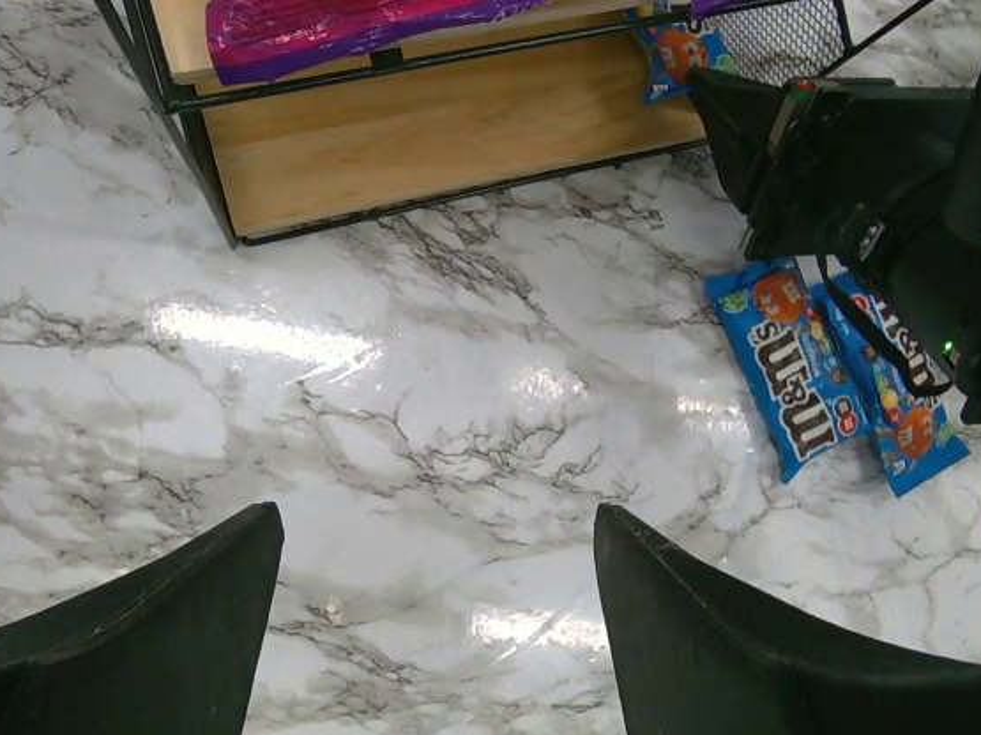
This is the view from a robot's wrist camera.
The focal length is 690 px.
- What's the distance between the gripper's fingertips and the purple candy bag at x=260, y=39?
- 13.5 cm
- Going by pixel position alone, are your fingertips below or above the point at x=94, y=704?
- above
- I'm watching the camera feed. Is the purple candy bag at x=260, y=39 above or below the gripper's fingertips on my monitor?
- above
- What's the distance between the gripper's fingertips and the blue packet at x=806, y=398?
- 32.7 cm
